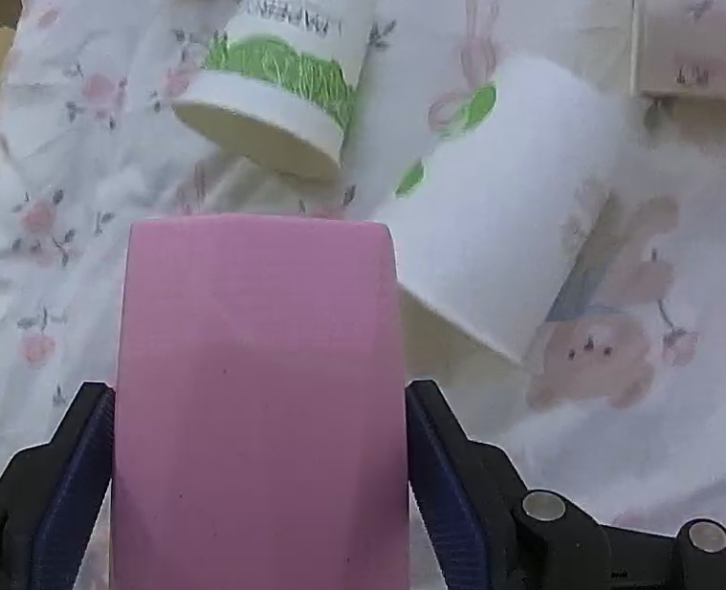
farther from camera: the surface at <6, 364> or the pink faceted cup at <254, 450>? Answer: surface at <6, 364>
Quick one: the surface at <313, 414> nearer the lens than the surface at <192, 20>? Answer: Yes.
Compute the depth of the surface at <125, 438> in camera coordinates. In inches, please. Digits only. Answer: 3.9
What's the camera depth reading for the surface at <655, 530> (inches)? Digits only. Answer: 6.4
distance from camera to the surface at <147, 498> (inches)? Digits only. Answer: 3.9
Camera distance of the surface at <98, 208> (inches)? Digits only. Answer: 12.2
